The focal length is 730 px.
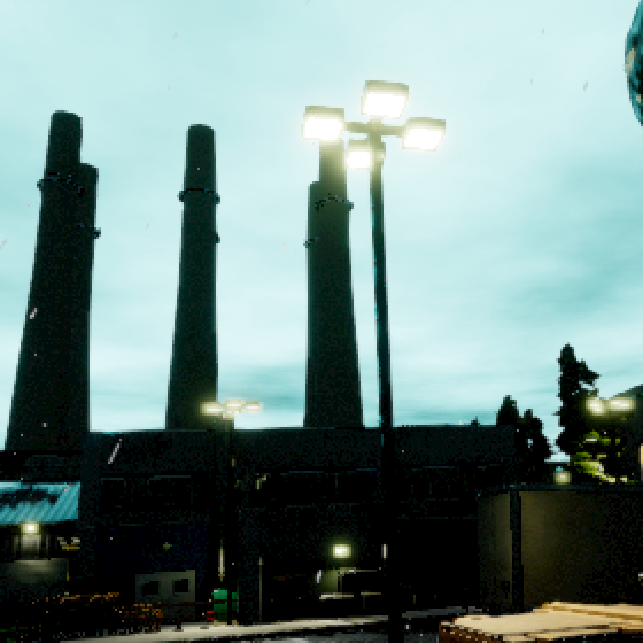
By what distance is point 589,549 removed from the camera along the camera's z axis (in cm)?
1602

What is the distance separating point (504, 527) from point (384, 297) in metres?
7.66

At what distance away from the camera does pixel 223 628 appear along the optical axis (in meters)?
32.7

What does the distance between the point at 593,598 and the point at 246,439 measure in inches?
1157

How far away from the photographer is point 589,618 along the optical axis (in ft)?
28.3

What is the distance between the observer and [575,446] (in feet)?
131

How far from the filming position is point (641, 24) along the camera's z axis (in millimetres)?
5368

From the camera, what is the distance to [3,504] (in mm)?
45195

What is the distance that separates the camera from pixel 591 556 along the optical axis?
52.4ft

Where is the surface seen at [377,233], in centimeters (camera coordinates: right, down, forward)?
(102, -145, 1233)

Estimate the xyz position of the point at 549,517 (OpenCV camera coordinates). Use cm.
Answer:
(529, 454, 1614)

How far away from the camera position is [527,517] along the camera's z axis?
1609cm

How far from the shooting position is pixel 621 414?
215 ft

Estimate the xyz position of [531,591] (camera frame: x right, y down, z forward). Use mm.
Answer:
(4693, 6009, 15599)
